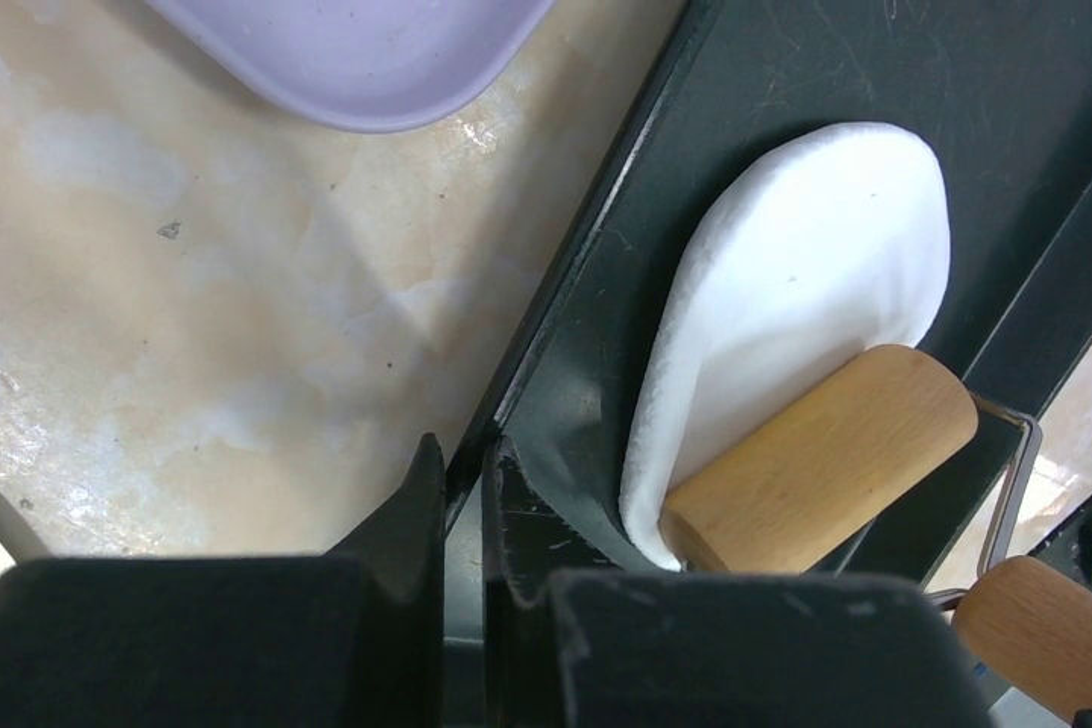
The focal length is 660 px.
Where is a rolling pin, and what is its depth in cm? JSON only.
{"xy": [760, 514], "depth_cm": 19.0}
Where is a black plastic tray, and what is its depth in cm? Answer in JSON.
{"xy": [975, 72], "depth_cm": 20.5}
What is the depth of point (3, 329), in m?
0.120
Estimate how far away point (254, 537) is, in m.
0.158
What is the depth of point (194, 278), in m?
0.131
